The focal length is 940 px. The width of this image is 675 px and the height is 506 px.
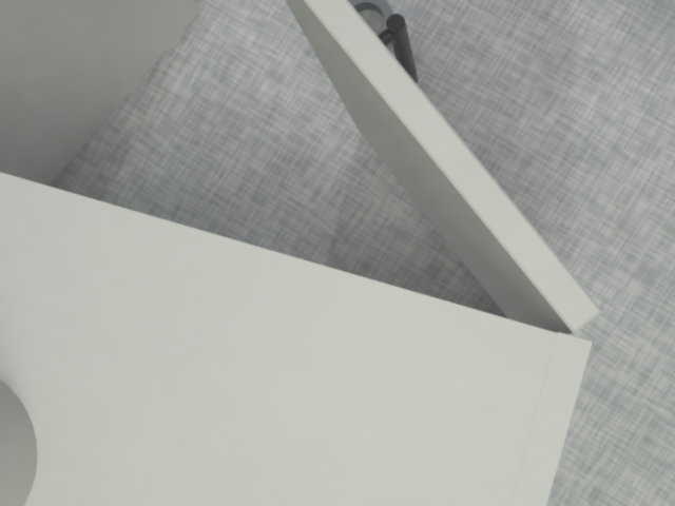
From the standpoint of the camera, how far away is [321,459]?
0.371 m

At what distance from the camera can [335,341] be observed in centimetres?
37.5

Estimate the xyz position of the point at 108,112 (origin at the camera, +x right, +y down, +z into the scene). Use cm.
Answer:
(-20.1, -12.4, 82.8)

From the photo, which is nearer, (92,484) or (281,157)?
(92,484)

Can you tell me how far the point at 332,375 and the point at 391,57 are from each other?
130mm

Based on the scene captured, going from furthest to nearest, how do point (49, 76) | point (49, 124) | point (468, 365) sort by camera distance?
point (49, 124) → point (49, 76) → point (468, 365)

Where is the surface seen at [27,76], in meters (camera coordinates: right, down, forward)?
(-0.227, -0.130, 0.692)

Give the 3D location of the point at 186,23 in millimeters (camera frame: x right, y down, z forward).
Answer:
(-133, -201, 827)

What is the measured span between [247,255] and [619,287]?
461mm

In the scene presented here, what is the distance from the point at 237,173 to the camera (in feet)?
2.673

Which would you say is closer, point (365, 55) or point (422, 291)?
point (365, 55)

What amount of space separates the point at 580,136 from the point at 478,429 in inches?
18.36

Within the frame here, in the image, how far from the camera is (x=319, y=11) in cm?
38.8

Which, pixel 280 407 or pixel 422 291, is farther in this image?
pixel 422 291

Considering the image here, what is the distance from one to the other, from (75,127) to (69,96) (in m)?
0.048

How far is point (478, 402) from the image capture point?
364 millimetres

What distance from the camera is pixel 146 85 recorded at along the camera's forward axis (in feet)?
2.737

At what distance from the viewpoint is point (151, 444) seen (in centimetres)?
38.2

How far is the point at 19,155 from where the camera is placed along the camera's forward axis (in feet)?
2.499

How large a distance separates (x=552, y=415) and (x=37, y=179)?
1.906ft

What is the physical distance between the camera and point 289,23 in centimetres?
82.0

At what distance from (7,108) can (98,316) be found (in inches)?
14.51

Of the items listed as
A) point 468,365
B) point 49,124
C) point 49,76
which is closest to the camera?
point 468,365
